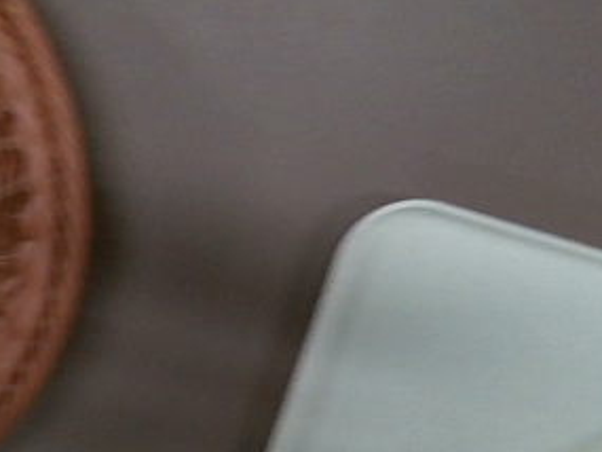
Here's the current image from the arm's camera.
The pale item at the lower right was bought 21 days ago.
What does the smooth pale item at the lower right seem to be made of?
It seems to be made of plastic.
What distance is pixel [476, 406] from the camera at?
Around 40 cm
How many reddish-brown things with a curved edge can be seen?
There is one reddish-brown thing with a curved edge.
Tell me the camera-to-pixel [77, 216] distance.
Around 32 cm
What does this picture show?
It shows a grey-brown surface with part of a reddish-brown, round-edged object on the left and the rounded corner of a pale, tray-like object at the lower right.
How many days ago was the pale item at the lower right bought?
It was bought 21 days ago.
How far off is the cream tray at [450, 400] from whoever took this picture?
Around 40 cm
